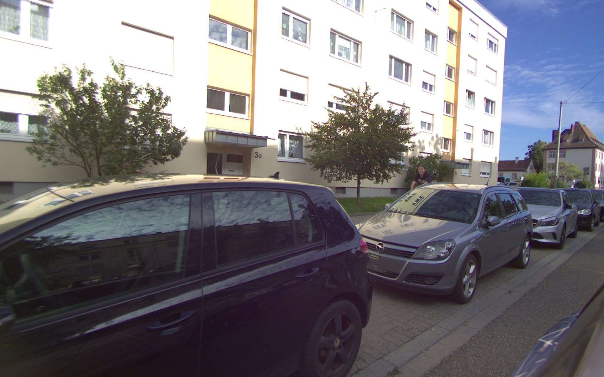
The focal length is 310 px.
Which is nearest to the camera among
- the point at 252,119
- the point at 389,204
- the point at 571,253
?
the point at 389,204

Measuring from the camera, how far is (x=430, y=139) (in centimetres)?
2235

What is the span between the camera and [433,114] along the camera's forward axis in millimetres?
22675

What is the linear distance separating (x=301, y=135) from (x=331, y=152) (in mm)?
2672

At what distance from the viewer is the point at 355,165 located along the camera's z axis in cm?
1250

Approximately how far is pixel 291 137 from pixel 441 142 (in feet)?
44.2

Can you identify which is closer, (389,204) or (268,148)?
(389,204)

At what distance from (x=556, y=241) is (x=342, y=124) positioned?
7.70 m

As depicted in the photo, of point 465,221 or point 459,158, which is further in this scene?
point 459,158

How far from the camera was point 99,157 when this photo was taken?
28.9 ft

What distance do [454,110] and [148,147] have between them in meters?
23.6

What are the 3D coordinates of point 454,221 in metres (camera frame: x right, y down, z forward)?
(2.15, 0.48, 4.29)

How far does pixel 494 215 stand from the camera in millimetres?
4413

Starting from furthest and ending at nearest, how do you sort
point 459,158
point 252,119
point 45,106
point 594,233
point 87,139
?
point 459,158, point 252,119, point 594,233, point 45,106, point 87,139

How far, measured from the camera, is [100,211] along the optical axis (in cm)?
146

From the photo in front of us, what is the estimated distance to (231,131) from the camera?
13307 mm

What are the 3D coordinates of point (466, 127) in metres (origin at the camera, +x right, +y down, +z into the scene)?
(13.77, -4.57, 25.56)

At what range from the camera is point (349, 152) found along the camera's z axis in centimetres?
1158

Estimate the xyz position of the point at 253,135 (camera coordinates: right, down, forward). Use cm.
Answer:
(-177, -189, 1231)

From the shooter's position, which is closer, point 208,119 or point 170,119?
point 170,119

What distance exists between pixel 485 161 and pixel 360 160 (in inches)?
864

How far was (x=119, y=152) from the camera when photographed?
28.5ft

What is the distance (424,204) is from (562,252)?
383 cm
